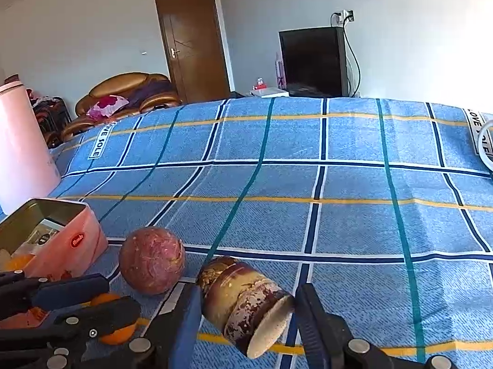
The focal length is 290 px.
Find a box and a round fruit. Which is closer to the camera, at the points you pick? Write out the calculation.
Box: at (67, 243), depth ≈ 21.6 cm
Round fruit: at (151, 261), depth ≈ 18.3 cm
Compare the depths: 18.3 < 21.6
Closer: round fruit
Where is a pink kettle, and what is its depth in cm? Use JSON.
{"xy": [11, 148], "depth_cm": 34.1}
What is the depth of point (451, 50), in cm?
78.3
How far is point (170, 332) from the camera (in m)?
0.084
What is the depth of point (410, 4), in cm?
85.1
